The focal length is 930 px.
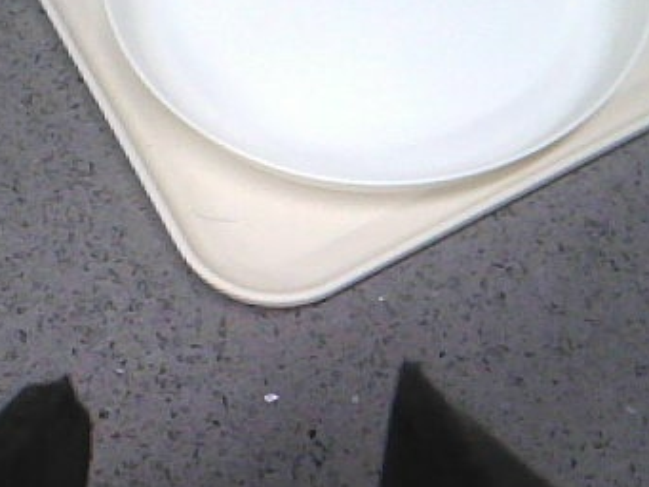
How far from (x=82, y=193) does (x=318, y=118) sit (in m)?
0.081

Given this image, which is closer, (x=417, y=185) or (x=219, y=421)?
(x=219, y=421)

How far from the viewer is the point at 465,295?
11.21 inches

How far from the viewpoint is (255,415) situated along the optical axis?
26.7 centimetres

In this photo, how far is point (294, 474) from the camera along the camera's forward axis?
260 millimetres

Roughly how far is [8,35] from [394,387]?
184 millimetres

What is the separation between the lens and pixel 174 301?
0.923ft

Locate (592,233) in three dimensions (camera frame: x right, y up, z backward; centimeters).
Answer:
(8.1, 0.3, -29.5)

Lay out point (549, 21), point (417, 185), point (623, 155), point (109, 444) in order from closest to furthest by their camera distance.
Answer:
1. point (109, 444)
2. point (417, 185)
3. point (623, 155)
4. point (549, 21)

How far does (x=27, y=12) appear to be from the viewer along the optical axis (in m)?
0.329

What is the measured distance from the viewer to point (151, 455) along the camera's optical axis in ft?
0.854

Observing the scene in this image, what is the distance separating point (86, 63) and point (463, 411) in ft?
0.546

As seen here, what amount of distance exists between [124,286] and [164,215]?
25 millimetres

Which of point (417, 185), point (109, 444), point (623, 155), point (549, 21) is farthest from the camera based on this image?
point (549, 21)

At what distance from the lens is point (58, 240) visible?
0.948ft

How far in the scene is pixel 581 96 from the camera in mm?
307

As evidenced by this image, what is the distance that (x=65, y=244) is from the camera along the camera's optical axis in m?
0.288

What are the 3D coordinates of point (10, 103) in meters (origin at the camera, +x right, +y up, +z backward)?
(-0.107, 0.048, -0.311)

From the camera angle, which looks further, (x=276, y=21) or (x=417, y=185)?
(x=276, y=21)

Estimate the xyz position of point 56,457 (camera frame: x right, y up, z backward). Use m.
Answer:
(-0.032, -0.026, -0.110)

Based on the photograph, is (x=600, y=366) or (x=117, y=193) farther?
(x=117, y=193)

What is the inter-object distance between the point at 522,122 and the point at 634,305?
0.067 meters

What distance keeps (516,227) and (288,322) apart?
7.7 centimetres
